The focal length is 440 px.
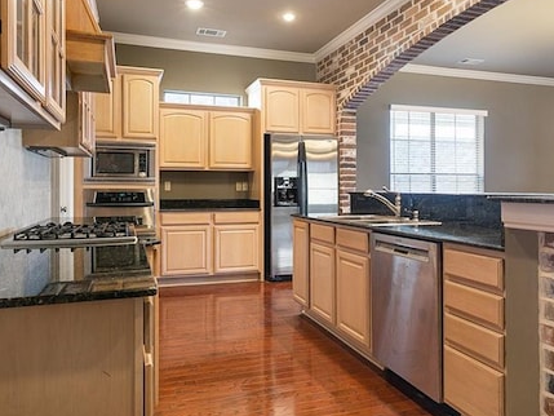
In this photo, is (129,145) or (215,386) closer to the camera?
(215,386)

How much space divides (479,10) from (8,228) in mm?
3570

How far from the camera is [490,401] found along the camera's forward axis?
1.89m

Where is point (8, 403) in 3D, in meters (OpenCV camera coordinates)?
(-0.68, 0.49, 1.11)

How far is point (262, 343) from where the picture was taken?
3.21 metres

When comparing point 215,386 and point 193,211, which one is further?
point 193,211

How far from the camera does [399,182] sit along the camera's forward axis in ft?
21.4

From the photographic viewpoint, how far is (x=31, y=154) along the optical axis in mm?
2710

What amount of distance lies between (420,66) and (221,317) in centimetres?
484

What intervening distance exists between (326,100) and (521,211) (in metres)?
4.05

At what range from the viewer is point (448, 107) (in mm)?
6694

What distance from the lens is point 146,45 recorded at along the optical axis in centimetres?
522

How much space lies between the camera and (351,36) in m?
5.04

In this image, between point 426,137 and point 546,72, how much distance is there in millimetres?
2306

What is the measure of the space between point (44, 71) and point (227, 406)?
1.82m

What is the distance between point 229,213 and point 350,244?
246 cm

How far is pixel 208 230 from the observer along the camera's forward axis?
5083 mm

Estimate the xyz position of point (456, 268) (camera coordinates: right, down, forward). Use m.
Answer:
(0.83, 0.27, 2.05)

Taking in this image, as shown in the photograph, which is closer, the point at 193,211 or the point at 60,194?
the point at 60,194

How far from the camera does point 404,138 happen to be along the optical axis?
21.4 feet

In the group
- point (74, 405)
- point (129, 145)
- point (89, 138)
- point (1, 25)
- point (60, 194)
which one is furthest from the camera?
point (129, 145)

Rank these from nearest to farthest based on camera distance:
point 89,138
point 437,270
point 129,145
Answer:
1. point 437,270
2. point 89,138
3. point 129,145

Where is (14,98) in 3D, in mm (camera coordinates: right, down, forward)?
(-757, -315, 1222)
